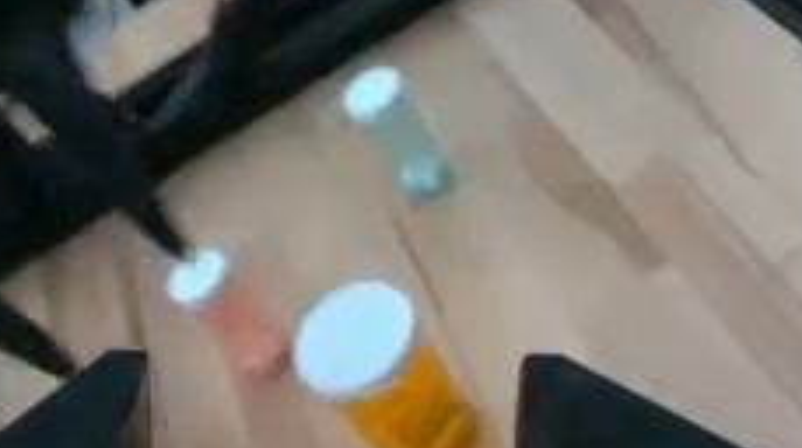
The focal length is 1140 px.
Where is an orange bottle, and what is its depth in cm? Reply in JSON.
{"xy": [369, 365], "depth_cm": 37.3}
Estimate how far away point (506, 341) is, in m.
0.43
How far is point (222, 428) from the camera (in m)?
0.48
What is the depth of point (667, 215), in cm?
43.3
